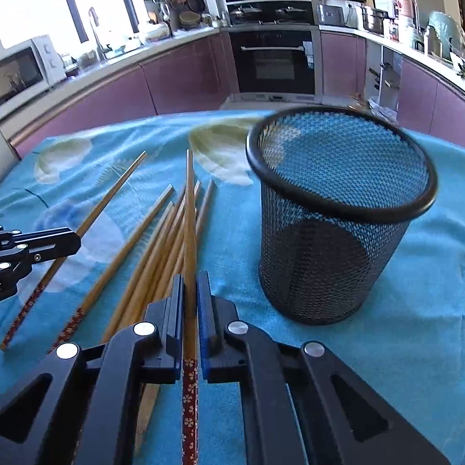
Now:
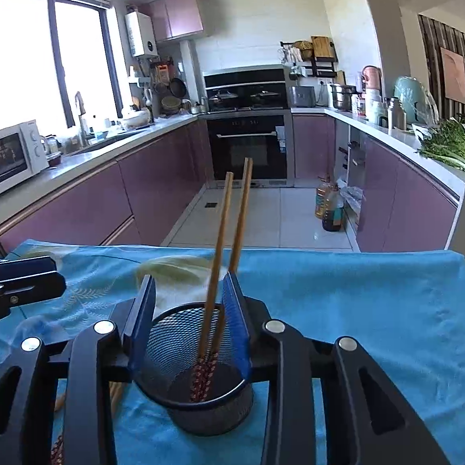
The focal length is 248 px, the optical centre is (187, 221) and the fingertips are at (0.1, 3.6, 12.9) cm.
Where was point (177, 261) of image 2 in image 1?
[238, 121]
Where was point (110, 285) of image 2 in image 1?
[157, 152]
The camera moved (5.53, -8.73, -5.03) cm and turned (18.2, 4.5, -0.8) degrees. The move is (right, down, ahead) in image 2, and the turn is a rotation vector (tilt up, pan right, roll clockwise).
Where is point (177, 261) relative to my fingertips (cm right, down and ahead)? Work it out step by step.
Same point in image 1: (238, 121)
Lens distortion: too large to triangulate
Estimated depth: about 36.8 cm
Right of the camera: about -1.4 cm
Down from the camera: about 6.1 cm
Offset = (right, down, depth) - fingertips = (-1.4, 6.1, 36.8) - (0.1, 3.6, 12.9) = (-1.5, 2.5, 23.9) cm
If I closed now, would that point be between the fingertips? no
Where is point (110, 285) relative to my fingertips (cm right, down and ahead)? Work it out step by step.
Same point in image 1: (157, 152)
Lens distortion: too large to triangulate
Estimated depth: about 35.5 cm
Right of the camera: about -11.5 cm
Down from the camera: about 9.7 cm
Offset = (right, down, depth) - fingertips = (-11.5, 9.7, 35.5) - (0.1, 3.6, 12.9) = (-11.6, 6.1, 22.6) cm
If I closed now, would that point be between the fingertips? no
